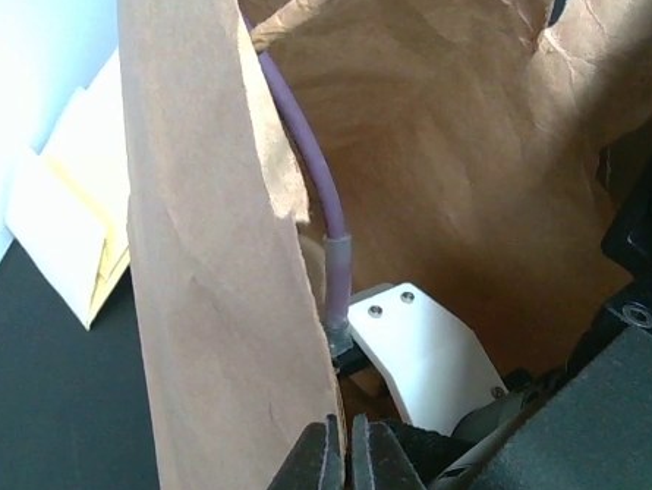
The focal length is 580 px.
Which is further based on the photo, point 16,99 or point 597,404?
point 16,99

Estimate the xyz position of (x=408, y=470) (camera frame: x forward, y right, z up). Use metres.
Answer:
(0.071, 0.010, -0.028)

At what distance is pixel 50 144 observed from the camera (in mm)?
646

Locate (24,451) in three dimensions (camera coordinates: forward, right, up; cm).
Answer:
(52.1, -27.3, -18.6)

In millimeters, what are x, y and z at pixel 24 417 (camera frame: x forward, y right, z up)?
(538, -281, -161)

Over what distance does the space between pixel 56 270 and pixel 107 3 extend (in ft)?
1.170

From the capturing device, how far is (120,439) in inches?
19.10

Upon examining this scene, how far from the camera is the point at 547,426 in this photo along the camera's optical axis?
3.15 inches

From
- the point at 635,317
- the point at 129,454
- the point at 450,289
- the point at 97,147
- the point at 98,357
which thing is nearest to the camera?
the point at 635,317

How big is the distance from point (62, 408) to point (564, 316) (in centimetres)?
45.6

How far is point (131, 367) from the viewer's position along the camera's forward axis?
51.3 cm

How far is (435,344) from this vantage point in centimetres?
22.8

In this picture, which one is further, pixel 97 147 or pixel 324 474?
pixel 97 147

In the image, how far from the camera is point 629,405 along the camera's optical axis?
0.084 meters

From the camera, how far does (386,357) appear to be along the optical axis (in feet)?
0.721

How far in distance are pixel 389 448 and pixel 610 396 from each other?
0.035 meters

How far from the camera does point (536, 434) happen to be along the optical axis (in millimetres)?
79

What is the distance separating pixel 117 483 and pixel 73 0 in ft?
1.786

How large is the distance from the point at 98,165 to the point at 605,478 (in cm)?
58.3

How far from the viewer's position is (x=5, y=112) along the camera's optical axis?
2.105 ft

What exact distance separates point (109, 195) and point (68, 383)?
179mm

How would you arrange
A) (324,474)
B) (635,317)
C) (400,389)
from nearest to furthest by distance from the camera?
(324,474) → (635,317) → (400,389)

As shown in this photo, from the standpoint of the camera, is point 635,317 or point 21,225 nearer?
point 635,317
